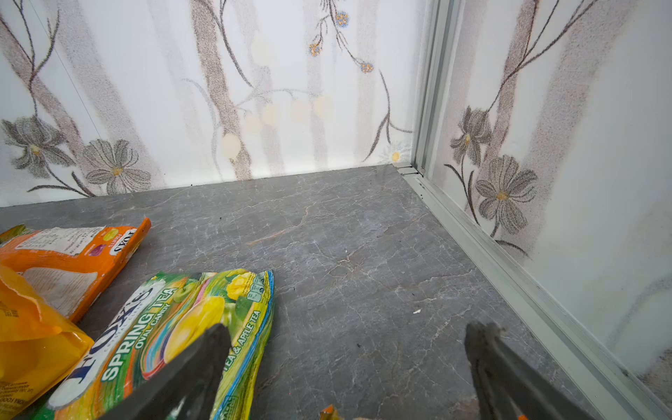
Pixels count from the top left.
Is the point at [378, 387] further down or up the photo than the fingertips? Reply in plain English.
In the photo, the point at [378, 387] appears further down.
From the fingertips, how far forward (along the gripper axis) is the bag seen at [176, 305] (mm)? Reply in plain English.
Ignoring sideways offset, the bag seen at [176, 305] is ahead of the fingertips along the gripper's axis by 83 millimeters.
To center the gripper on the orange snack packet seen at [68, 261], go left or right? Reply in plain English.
Aligning the TCP with the orange snack packet seen at [68, 261] requires a shift to the left.
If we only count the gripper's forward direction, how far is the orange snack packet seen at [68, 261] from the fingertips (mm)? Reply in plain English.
Depth-wise, along the approach, the orange snack packet seen at [68, 261] lies in front of the fingers by 144 millimeters.
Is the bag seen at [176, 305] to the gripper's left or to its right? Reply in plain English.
Aligning the TCP with the bag seen at [176, 305] requires a shift to the left.
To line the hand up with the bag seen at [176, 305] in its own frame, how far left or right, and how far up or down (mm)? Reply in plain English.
To line the gripper up with the bag seen at [176, 305] in its own frame, it should move 142 millimeters left and 77 millimeters down.
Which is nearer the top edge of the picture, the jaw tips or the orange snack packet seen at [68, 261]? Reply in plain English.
The orange snack packet seen at [68, 261] is nearer the top of the picture than the jaw tips.
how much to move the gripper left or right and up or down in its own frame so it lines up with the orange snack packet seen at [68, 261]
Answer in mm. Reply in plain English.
The in-plane displacement from the gripper axis to the orange snack packet seen at [68, 261] amounts to 297 millimeters left and 82 millimeters down.
